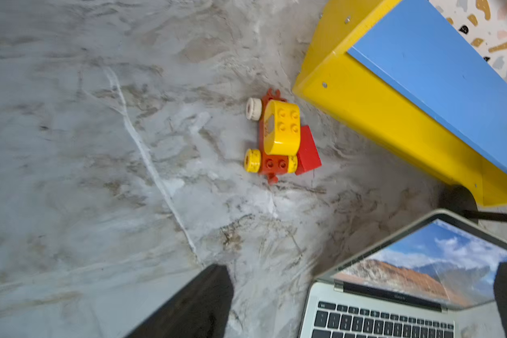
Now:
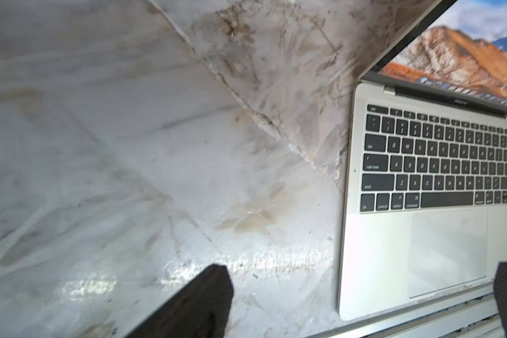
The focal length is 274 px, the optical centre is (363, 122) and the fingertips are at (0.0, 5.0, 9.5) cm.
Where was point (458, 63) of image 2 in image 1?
[389, 276]
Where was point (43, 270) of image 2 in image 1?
out of view
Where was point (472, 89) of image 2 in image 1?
[406, 290]
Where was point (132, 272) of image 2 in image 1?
out of view
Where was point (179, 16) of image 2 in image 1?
[194, 232]
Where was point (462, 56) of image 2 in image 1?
[391, 273]
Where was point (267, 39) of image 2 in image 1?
[251, 246]
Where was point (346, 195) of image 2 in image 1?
out of view
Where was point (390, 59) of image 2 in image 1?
[339, 271]
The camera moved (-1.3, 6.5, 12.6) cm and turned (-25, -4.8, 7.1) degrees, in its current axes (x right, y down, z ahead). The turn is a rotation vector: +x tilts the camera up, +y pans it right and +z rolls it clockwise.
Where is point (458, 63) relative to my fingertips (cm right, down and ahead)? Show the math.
Match in image 1: (389, 276)
Lens distortion: small, but non-square pixels can throw off triangulation
Depth ≈ 26.2 cm
Right of the camera ≈ 9.1 cm
Down from the camera ≈ -5.3 cm
Offset = (right, down, depth) - fingertips = (9.1, -5.3, 26.2) - (0.0, 5.0, 9.5) = (9.1, -10.3, 16.7) cm
Would closing now pinch that exact spot? no
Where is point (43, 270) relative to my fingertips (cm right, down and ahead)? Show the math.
Match in image 1: out of view, so can't triangulate
Depth ≈ 16.1 cm
Right of the camera ≈ -18.9 cm
Down from the camera ≈ 8.1 cm
Offset = (right, down, depth) - fingertips = (-18.9, 8.1, 16.1) - (0.0, 5.0, 9.5) = (-18.9, 3.1, 6.6) cm
Would closing now pinch that exact spot? no
